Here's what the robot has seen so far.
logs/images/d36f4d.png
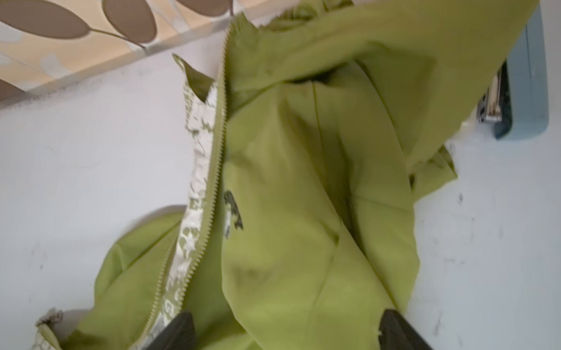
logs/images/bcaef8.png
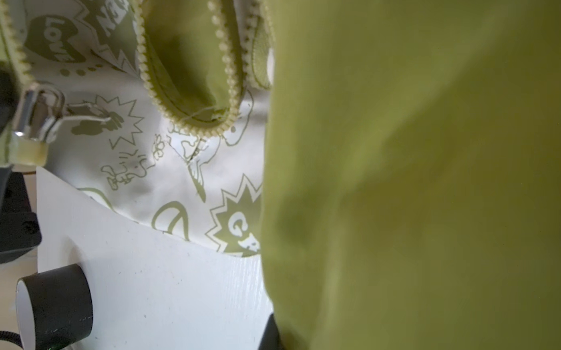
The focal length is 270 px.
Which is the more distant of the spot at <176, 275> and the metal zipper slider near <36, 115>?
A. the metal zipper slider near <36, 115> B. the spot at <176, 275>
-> B
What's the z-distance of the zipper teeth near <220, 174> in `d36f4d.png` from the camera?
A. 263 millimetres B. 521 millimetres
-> A
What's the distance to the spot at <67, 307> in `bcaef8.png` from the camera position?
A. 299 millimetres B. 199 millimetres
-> A
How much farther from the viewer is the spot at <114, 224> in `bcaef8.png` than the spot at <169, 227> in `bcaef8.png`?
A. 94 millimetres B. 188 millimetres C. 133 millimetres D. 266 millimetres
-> C
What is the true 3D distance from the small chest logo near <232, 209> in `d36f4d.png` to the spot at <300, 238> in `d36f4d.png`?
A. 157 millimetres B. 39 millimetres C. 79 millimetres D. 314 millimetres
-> C
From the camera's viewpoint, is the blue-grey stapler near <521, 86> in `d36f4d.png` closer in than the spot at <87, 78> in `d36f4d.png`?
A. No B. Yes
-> B
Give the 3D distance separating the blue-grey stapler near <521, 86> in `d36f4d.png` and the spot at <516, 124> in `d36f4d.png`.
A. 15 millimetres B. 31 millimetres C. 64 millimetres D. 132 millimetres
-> B
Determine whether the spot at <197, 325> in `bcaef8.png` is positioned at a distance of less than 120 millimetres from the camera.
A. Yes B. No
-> B
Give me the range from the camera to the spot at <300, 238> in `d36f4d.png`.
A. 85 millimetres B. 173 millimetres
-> B
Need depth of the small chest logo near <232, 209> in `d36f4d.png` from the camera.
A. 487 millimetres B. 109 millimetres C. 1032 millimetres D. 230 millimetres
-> D
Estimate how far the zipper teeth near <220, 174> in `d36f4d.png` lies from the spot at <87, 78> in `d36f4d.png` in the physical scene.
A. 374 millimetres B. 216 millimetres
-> A
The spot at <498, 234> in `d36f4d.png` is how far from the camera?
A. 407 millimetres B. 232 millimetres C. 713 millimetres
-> B
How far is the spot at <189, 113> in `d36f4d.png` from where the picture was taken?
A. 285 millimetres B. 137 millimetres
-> A
